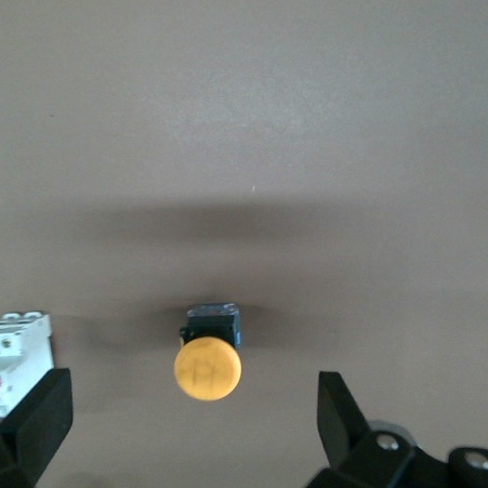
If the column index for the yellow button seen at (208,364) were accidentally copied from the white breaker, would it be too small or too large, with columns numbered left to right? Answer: too small
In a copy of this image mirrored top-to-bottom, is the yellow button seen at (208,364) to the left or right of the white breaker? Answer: right
